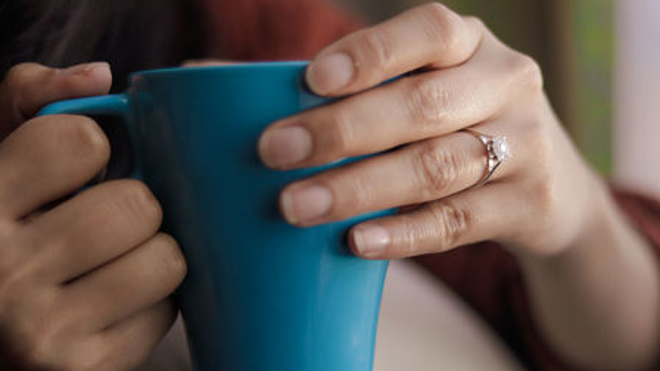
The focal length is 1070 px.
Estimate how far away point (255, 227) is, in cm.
31.9
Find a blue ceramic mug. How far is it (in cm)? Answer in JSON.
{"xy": [243, 245], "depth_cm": 32.1}
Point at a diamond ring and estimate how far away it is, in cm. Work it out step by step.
Location: (491, 152)
Opposite edges: (488, 181), (489, 136)
Size in the image = sqrt((489 - 488)^2 + (181 - 136)^2) = 45 px
Physical size: about 1.6 cm
Depth = focal length * physical size / size in the image = 1070 * 1.6 / 45 = 38.0 cm
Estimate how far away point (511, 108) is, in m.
0.391
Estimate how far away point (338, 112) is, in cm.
32.2
